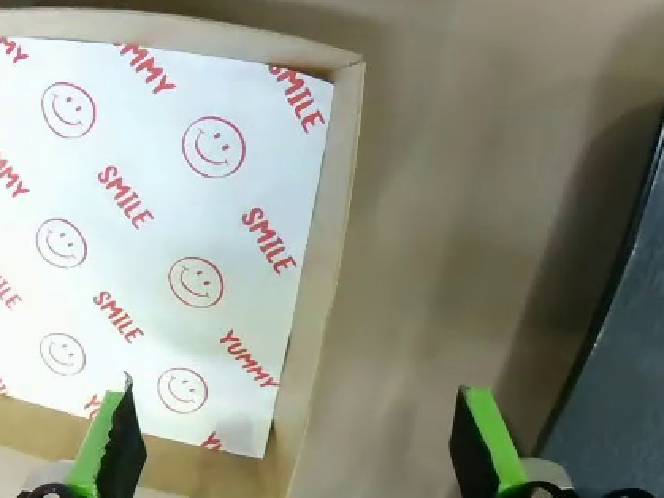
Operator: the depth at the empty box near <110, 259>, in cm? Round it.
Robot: roughly 16 cm
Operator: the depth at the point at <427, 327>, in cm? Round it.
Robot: roughly 17 cm
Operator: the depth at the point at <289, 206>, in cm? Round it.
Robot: roughly 15 cm
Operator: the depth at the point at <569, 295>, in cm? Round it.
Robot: roughly 17 cm
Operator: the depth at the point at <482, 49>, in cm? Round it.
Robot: roughly 14 cm
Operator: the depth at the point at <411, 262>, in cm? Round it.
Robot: roughly 16 cm
